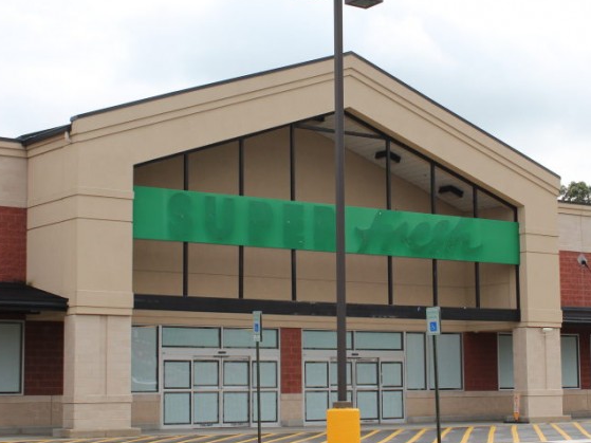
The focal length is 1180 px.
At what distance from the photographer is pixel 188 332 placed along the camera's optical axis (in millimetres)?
31421

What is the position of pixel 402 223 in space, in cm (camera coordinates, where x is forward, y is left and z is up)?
(3300, -299, -6)

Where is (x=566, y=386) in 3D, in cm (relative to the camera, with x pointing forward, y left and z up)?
(3770, -868, -529)

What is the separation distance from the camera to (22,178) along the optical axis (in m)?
29.1

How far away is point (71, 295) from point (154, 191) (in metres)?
3.45

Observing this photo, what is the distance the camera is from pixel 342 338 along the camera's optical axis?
20.7 metres

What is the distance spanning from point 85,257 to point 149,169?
4.70 m

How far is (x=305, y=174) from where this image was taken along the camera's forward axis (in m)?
33.6

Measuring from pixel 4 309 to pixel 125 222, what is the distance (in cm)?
340

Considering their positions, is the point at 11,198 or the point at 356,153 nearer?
the point at 11,198

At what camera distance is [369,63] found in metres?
32.5

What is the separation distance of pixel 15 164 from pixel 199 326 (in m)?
6.50

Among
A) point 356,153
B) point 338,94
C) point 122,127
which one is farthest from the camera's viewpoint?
point 356,153

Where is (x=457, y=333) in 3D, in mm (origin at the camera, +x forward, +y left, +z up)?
(36336, -4988, -3456)

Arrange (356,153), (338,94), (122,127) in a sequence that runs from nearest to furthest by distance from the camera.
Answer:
1. (338,94)
2. (122,127)
3. (356,153)

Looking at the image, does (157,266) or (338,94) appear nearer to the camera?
(338,94)

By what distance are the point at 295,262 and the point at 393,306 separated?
10.1 feet

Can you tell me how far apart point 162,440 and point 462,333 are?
1250 cm

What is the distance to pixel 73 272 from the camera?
2711 cm

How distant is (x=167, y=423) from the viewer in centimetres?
3074

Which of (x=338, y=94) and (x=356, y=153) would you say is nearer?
(x=338, y=94)

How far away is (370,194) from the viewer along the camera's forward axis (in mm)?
34888

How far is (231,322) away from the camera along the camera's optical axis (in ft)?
105
